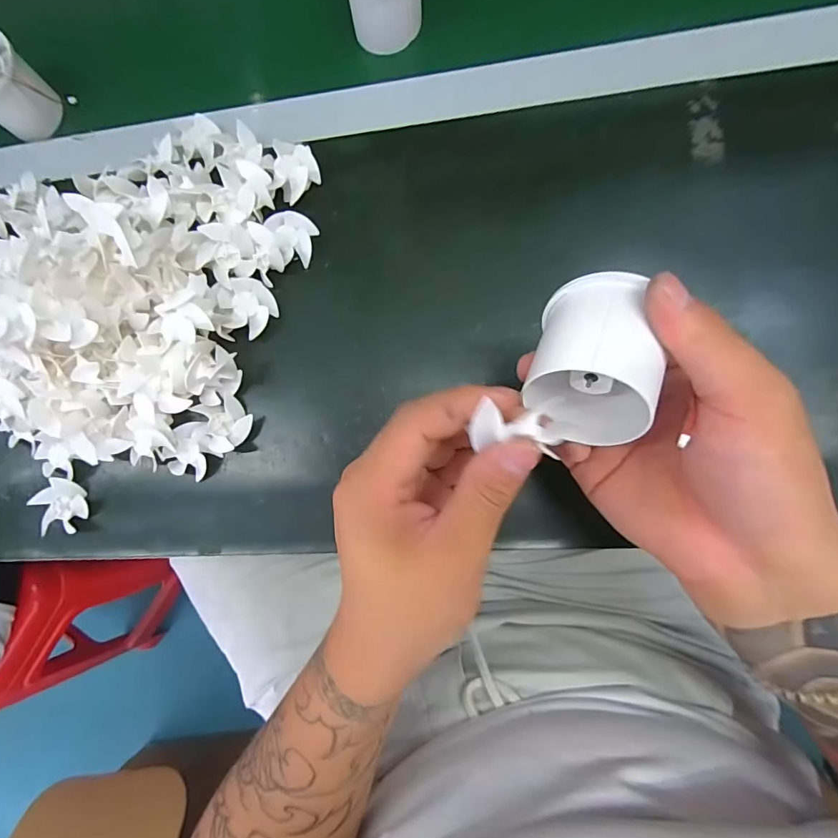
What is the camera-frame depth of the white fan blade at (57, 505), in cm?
34.3
